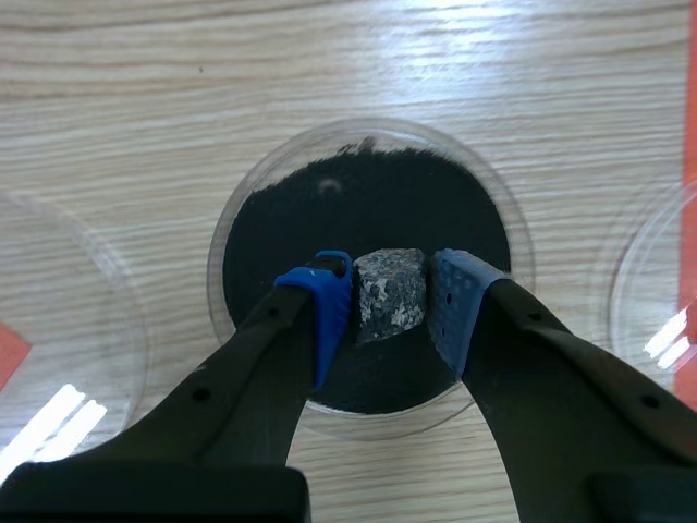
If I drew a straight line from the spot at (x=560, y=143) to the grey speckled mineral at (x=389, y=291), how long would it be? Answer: 0.068 metres
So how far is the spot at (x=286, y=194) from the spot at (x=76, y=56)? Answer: 0.068 metres
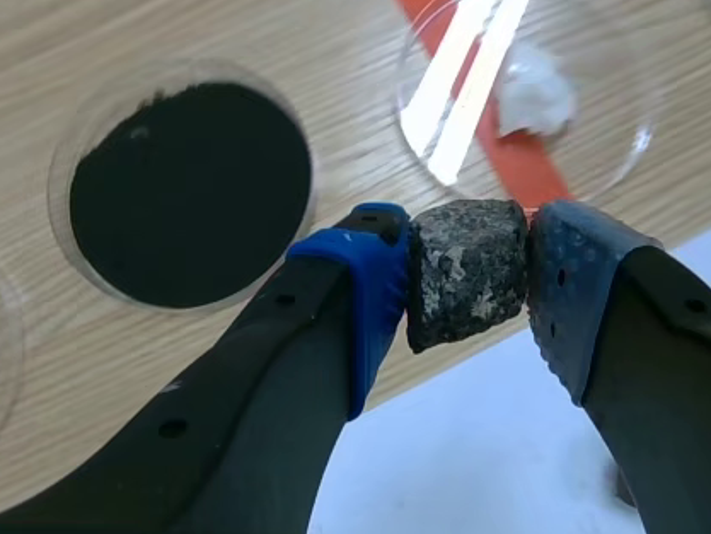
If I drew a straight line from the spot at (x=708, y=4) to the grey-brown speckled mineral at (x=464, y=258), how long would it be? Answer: 0.177 metres
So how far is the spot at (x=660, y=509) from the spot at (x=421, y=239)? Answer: 0.065 metres
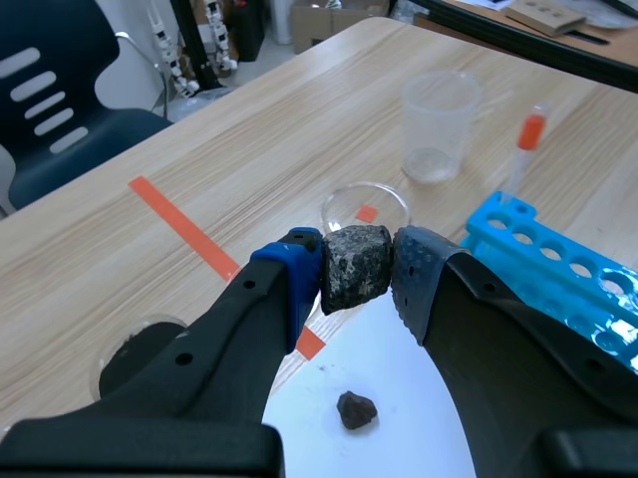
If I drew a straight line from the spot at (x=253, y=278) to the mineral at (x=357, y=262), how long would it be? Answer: 0.043 metres
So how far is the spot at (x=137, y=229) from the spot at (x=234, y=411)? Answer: 0.390 metres
